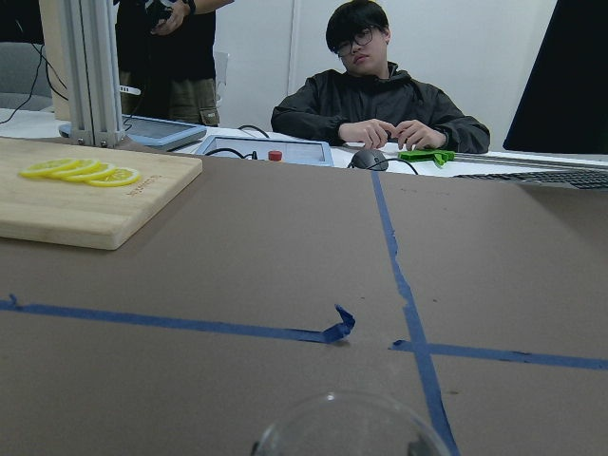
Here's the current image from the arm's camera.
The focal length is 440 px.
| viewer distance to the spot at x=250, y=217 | 0.455 meters |
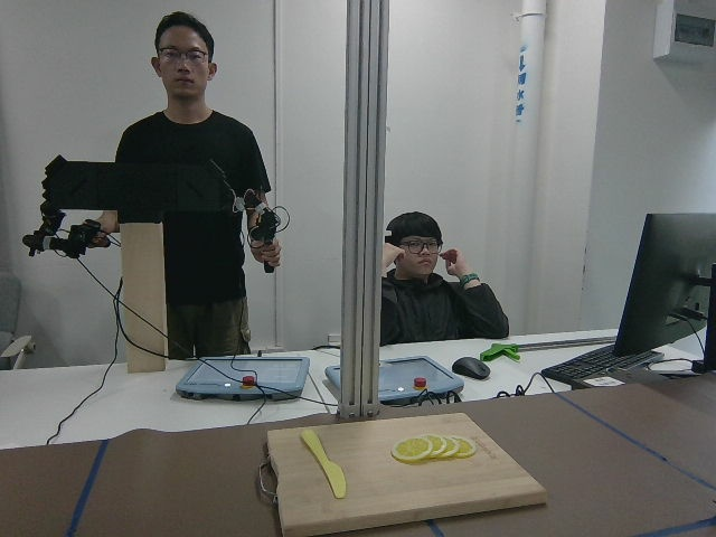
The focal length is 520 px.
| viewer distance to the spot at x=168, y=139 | 1.708 meters |
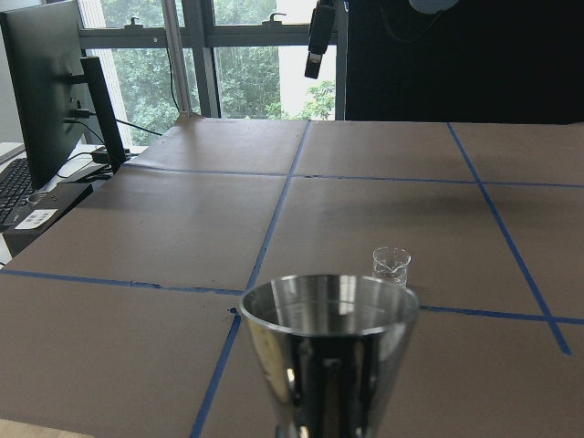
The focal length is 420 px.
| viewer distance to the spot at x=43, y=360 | 0.503 meters |
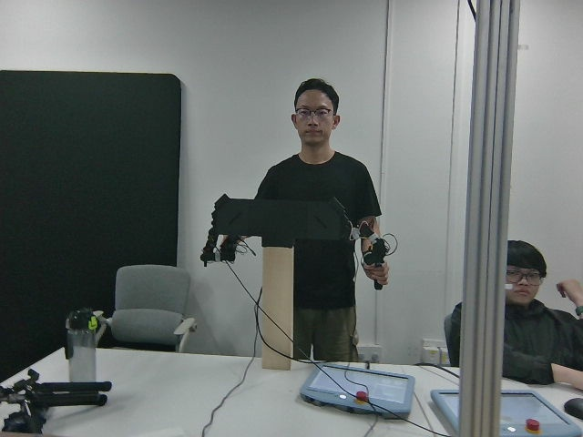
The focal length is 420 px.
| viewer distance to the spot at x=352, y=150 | 2.638 meters |
